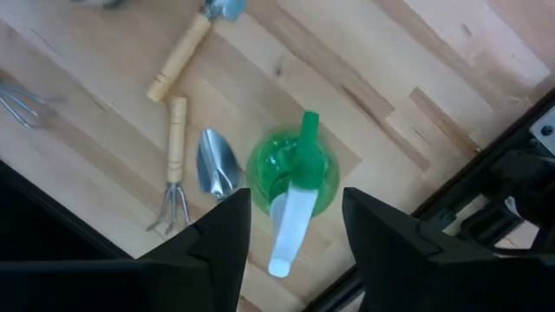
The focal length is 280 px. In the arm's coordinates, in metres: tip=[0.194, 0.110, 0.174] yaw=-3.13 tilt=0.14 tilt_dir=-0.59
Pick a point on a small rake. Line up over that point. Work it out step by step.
Small rake: pixel (173, 165)
Where the gripper would land: (305, 163)
Offset right in the image ≈ -0.137 m
Offset up in the image ≈ -0.044 m
Image right, in the arm's axes = (cos(yaw), sin(yaw)) = (cos(-3.13), sin(-3.13)) = (-1.000, -0.012)
Image up, in the arm's axes = (-sin(yaw), cos(yaw)) = (0.012, -1.000)
Move = offset right * image right + offset up * image up = -0.137 * (-1.000, -0.012) + (-0.044) * (0.012, -1.000) = (0.136, 0.046) m
New position = tip + move = (0.194, 0.110) + (0.136, 0.046) = (0.330, 0.156) m
Length of the move = sqrt(0.136^2 + 0.046^2) = 0.144 m
Lined up before moving (within 0.02 m)? 0.144 >= 0.02, so no
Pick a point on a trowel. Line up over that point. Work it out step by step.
Trowel: pixel (217, 169)
Where the gripper would land: (305, 163)
Offset right in the image ≈ -0.095 m
Offset up in the image ≈ -0.052 m
Image right, in the arm's axes = (cos(yaw), sin(yaw)) = (cos(-3.13), sin(-3.13)) = (-1.000, -0.012)
Image up, in the arm's axes = (-sin(yaw), cos(yaw)) = (0.012, -1.000)
Move = offset right * image right + offset up * image up = -0.095 * (-1.000, -0.012) + (-0.052) * (0.012, -1.000) = (0.094, 0.053) m
New position = tip + move = (0.194, 0.110) + (0.094, 0.053) = (0.288, 0.163) m
Length of the move = sqrt(0.094^2 + 0.053^2) = 0.108 m
Lined up before moving (within 0.02 m)? 0.108 >= 0.02, so no
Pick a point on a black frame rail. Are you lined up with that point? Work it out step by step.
Black frame rail: pixel (469, 178)
Where the gripper would land: (305, 163)
Offset right in the image ≈ 0.158 m
Offset up in the image ≈ -0.050 m
Image right, in the arm's axes = (cos(yaw), sin(yaw)) = (cos(-3.13), sin(-3.13)) = (-1.000, -0.012)
Image up, in the arm's axes = (-sin(yaw), cos(yaw)) = (0.012, -1.000)
Move = offset right * image right + offset up * image up = 0.158 * (-1.000, -0.012) + (-0.050) * (0.012, -1.000) = (-0.159, 0.048) m
New position = tip + move = (0.194, 0.110) + (-0.159, 0.048) = (0.035, 0.158) m
Length of the move = sqrt((-0.159)^2 + 0.048^2) = 0.166 m
Lined up (within 0.02 m)? 0.166 >= 0.02, so no
